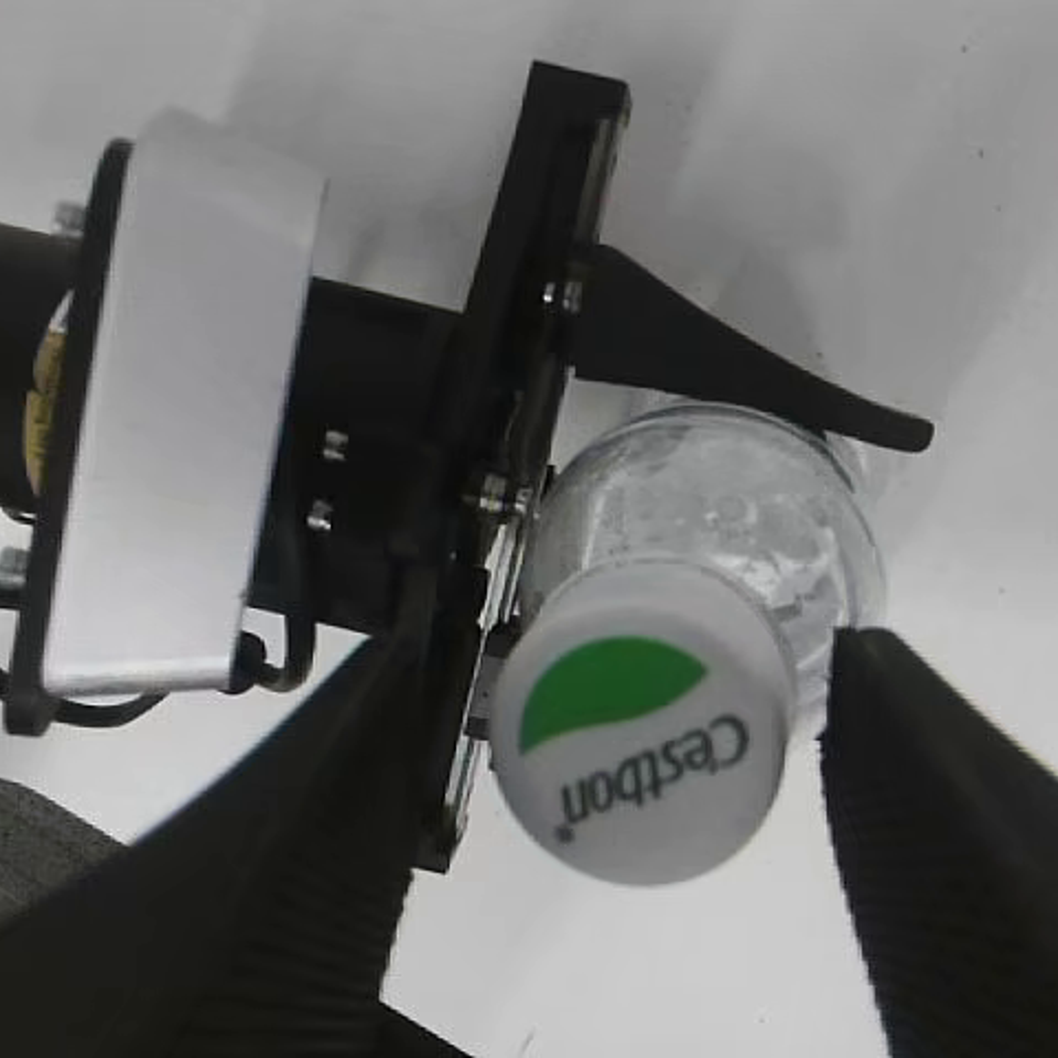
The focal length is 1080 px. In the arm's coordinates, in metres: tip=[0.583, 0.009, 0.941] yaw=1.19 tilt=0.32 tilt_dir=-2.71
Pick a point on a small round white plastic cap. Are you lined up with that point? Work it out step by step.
Small round white plastic cap: at (646, 688)
Spot straight below the gripper: (625, 715)
Offset right in the picture: about 0.005 m
Offset up in the picture: about 0.009 m
Picture right, in the arm's axes = (cos(yaw), sin(yaw)) = (cos(1.19), sin(1.19)) = (0.372, 0.928)
Picture up, in the arm's axes = (-sin(yaw), cos(yaw)) = (-0.928, 0.372)
Move = offset right * picture right + offset up * picture up = 0.005 * (0.372, 0.928) + 0.009 * (-0.928, 0.372) = (-0.006, 0.008) m
New position = tip + move = (0.583, 0.009) + (-0.006, 0.008) = (0.577, 0.017) m
Distance to move = sqrt((-0.006)^2 + 0.008^2) = 0.010 m
Lined up (within 0.02 m)? 0.010 < 0.02, so yes
